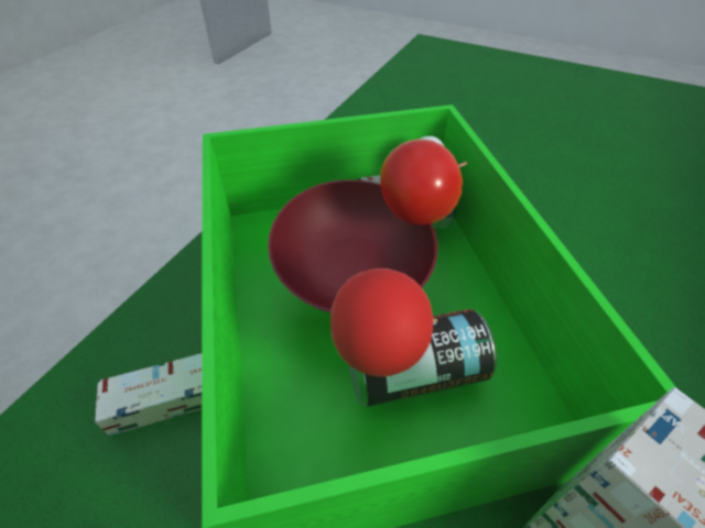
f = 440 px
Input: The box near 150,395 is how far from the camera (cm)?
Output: 37.9
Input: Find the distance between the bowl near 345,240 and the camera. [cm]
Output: 48.8
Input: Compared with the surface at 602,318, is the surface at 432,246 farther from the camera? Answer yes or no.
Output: yes
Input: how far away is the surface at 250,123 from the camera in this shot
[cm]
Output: 203.0
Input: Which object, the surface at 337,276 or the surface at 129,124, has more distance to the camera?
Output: surface at 129,124
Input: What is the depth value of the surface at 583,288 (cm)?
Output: 34.8
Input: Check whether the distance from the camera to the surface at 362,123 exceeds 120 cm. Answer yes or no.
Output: no
